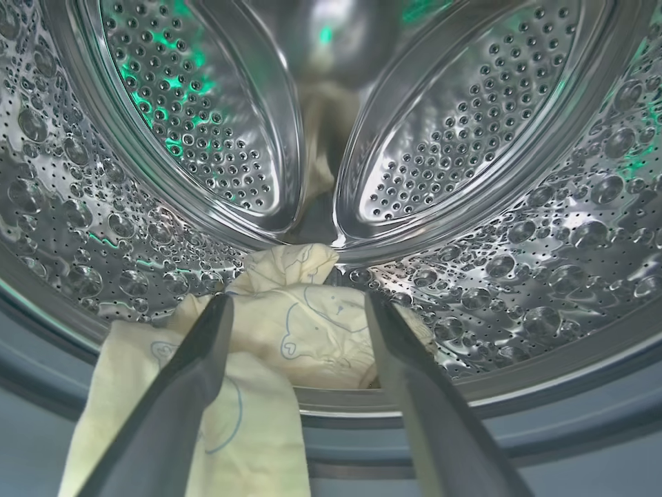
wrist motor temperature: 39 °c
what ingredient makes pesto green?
basil
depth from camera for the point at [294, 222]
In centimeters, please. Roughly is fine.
44
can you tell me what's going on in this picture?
a gripper with two grey fingers is reaching into a shiny metal washing machine drum, where a pale cloth with blue line drawings hangs over the edge.
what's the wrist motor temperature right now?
39 °c
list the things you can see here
metal drum, patterned cloth, two gripper fingers
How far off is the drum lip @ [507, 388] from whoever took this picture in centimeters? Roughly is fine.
19
